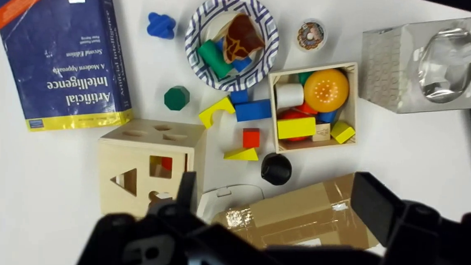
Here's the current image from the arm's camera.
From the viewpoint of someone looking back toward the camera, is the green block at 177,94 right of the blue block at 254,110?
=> Yes.
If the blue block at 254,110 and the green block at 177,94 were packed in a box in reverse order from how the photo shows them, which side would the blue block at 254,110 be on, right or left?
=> Left.
